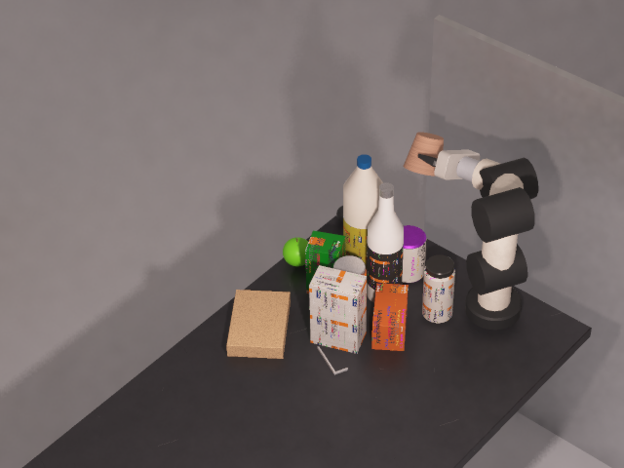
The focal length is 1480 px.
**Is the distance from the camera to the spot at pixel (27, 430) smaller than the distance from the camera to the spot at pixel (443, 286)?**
No.

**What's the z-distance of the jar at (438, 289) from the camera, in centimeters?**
305 cm.

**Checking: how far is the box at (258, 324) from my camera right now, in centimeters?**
309 cm.

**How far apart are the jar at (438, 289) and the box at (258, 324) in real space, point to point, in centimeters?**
38 cm.

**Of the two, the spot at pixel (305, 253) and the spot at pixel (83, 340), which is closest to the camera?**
The spot at pixel (305, 253).

